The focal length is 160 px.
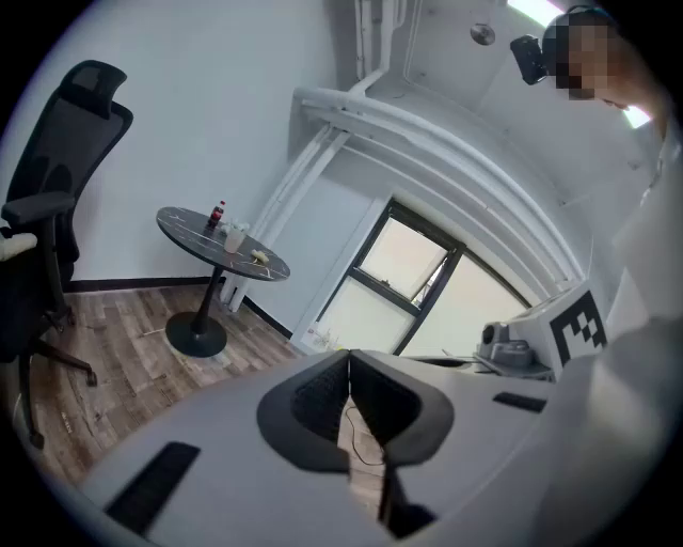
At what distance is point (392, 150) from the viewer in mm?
1184

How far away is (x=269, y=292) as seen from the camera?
149.3cm

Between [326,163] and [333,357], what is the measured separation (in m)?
1.527

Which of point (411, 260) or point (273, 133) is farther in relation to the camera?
point (411, 260)

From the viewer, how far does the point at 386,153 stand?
4.287ft

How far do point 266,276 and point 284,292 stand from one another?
34.20 inches

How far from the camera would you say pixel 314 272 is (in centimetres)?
144.7

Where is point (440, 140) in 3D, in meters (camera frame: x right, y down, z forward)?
(0.681, -0.930, 0.853)

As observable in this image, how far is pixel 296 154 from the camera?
1.488 m

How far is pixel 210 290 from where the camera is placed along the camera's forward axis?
80.8 cm

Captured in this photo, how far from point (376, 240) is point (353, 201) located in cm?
54.0

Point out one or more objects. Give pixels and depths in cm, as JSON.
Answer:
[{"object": "cup", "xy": [234, 239], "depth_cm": 62.0}]

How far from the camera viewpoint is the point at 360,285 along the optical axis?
1697mm

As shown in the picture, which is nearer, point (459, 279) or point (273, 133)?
point (273, 133)

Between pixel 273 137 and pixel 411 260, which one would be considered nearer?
pixel 273 137

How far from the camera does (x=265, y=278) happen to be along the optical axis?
64.5 cm

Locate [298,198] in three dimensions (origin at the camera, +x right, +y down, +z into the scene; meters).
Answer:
(-0.384, -0.615, 1.256)

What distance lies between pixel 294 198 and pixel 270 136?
644mm
